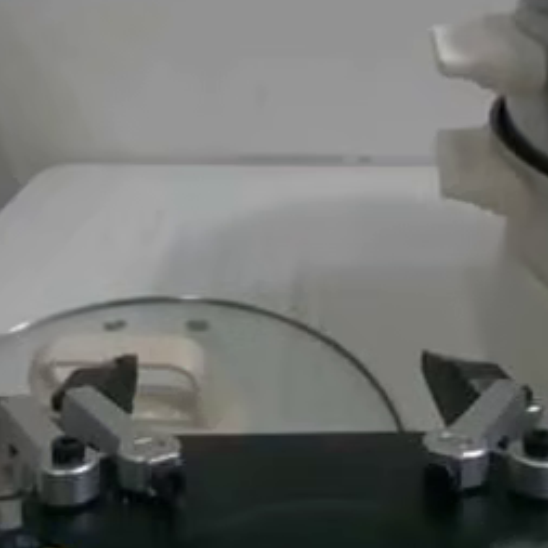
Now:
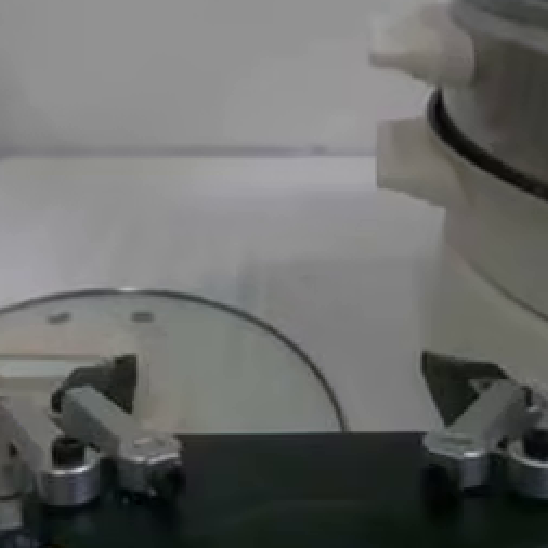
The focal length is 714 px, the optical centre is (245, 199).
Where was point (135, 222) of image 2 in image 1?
[183, 228]
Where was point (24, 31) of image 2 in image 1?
[72, 39]
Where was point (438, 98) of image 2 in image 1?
[501, 106]
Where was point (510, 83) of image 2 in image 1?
out of view
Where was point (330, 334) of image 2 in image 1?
[383, 343]
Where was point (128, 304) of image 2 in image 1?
[183, 312]
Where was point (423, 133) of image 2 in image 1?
[487, 141]
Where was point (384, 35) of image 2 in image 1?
[449, 44]
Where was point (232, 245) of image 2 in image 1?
[281, 252]
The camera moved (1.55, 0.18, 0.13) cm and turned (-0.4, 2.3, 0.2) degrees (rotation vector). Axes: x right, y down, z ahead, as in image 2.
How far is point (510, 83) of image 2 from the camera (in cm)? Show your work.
Same point in image 1: out of view, so can't triangulate
Depth by eye ≈ 28.3 cm
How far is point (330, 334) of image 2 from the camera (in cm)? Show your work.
Same point in image 1: (383, 343)
Lens distortion: small
Corrected for the turn = (383, 343) rotated by (0.4, -2.3, -0.2) degrees = (354, 336)
Parallax in x = 354 − 330 = 24 px
Pixels from centre = 354 − 245 = 109 px
Depth = (focal length × move right − pixels from centre × move ahead) ÷ parallax = (714 × 1.55 − 109 × 0.13) ÷ 24 = (1106.7 − 14.17) ÷ 24 = 1092.53 ÷ 24 = 45.5 cm
